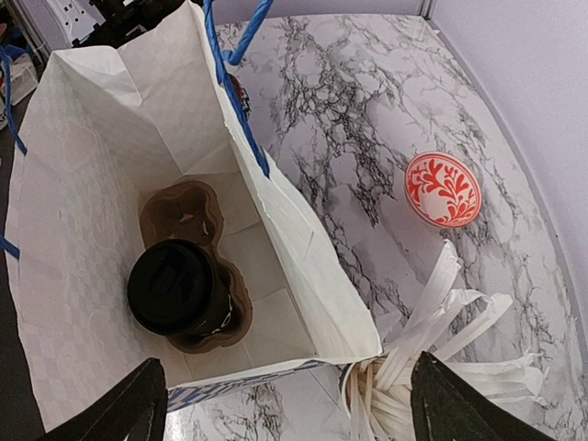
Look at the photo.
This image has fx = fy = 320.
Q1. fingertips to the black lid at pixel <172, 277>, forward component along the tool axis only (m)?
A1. 0.147 metres

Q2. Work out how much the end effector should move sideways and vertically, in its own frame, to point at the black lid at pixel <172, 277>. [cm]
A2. left by 9.8 centimetres; down by 7.0 centimetres

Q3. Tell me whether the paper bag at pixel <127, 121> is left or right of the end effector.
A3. left

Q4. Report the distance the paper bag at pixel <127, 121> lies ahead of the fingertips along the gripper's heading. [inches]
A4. 8.9 inches

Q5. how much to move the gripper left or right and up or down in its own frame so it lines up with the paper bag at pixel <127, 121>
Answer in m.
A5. left by 0.155 metres; up by 0.053 metres

